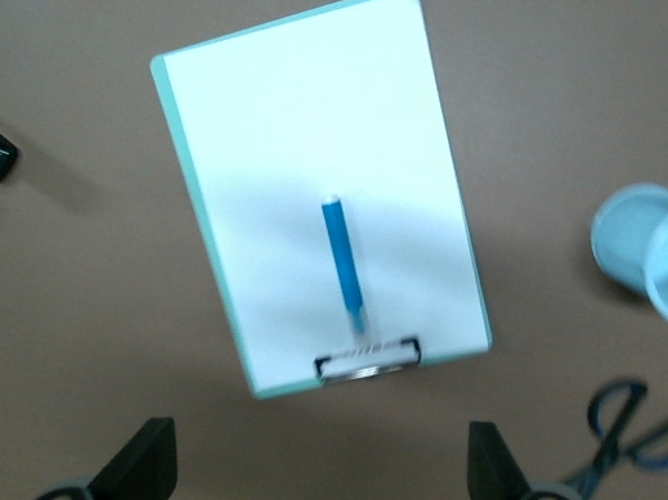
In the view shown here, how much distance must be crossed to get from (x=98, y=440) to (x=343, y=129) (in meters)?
0.377

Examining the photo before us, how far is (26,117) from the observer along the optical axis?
43.9 cm

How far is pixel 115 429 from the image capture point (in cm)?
48.5

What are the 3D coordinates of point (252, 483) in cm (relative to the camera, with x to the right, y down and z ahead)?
(-7.8, 22.6, 48.1)

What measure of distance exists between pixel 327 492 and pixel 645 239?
35.6cm

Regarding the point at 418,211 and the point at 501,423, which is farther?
the point at 501,423

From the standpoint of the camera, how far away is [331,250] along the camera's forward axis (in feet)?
1.387

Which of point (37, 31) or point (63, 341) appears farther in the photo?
point (63, 341)

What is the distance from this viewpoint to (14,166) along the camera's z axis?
1.468 feet

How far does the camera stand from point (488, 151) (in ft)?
1.314

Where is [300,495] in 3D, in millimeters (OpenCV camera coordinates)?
(-32, 236, 478)

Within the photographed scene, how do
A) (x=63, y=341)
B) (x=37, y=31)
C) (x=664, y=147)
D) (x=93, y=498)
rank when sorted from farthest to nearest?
(x=63, y=341), (x=37, y=31), (x=664, y=147), (x=93, y=498)

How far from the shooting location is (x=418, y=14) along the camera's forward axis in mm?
387

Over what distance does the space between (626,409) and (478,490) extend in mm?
373

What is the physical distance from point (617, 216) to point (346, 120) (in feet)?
0.738

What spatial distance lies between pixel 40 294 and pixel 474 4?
0.452 m

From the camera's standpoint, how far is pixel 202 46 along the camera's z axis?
0.410m

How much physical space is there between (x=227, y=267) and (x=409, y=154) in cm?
18.5

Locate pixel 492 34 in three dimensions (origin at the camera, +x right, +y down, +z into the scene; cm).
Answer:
(12.4, -17.0, 38.4)

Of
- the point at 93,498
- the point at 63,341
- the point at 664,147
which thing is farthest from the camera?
the point at 63,341

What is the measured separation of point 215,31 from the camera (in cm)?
40.8

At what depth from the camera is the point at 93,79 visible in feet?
1.397

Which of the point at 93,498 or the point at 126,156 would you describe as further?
the point at 126,156
